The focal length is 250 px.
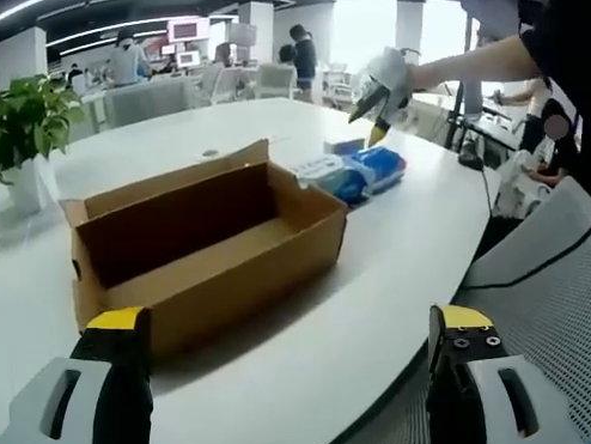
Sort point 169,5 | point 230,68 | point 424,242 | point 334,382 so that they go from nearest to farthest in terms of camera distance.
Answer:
point 334,382, point 424,242, point 230,68, point 169,5

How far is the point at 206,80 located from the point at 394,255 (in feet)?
9.026

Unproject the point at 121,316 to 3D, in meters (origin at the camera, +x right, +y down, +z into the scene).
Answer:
(-0.074, 0.043, 0.086)

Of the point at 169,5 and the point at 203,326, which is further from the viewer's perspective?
the point at 169,5

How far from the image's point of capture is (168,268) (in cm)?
29.7

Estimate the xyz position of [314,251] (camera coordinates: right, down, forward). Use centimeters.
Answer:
(2.0, 3.2, 27.3)

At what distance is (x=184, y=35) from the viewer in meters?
2.427

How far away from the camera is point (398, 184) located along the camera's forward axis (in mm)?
522

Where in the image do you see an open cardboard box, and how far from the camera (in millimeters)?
[206,243], 343 millimeters

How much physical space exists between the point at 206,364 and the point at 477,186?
0.711 meters

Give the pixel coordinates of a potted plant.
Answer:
[12,140]

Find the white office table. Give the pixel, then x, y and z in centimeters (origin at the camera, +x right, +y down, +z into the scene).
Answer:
(371, 283), at (9.6, 7.8, 30.6)

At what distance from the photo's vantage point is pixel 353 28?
4.255m

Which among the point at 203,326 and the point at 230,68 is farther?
the point at 230,68

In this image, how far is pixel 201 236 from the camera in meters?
0.340

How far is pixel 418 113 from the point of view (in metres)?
2.062

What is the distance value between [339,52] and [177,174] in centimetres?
581.2

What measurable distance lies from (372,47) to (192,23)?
12.099ft

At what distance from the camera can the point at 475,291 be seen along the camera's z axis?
0.279 m

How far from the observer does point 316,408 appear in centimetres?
18.2
